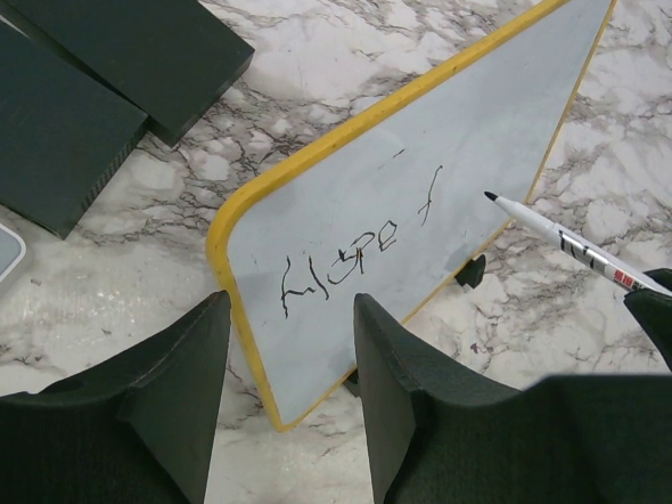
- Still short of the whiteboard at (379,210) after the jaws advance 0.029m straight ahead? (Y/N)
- Y
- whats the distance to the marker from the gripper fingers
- 0.142m
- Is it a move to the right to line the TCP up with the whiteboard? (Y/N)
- Y
